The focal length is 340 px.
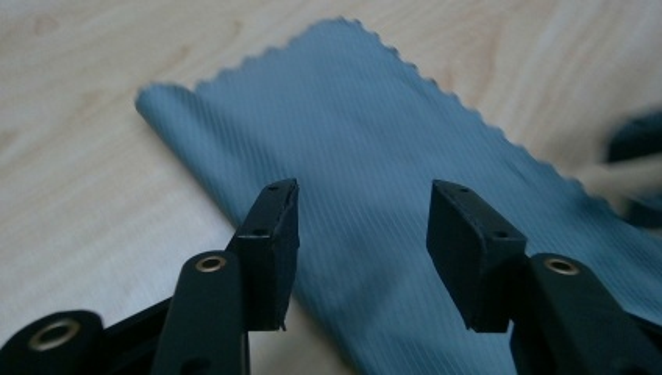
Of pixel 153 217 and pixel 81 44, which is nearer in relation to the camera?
pixel 153 217

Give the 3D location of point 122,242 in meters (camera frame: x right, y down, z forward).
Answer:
(-0.079, 0.021, 0.127)

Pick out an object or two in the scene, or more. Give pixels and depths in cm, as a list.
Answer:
- cloth [375, 141]: 15.5 cm

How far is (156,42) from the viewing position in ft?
0.58

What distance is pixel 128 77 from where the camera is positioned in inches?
6.46

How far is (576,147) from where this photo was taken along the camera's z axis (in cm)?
16.6

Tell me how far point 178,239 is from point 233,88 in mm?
77

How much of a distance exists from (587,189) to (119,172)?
207 mm

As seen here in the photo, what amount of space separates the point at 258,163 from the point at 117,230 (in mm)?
59

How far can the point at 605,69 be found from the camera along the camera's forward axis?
0.637 ft

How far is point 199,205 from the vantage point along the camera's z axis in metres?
0.14

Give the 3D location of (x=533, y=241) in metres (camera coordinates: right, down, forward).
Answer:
(0.080, 0.021, 0.134)

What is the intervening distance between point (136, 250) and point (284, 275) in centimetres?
7.7

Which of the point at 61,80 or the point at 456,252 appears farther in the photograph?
the point at 61,80

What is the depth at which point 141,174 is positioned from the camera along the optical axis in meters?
0.14

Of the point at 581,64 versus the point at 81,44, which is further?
the point at 581,64

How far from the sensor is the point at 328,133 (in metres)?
0.15

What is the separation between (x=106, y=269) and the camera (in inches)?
4.81
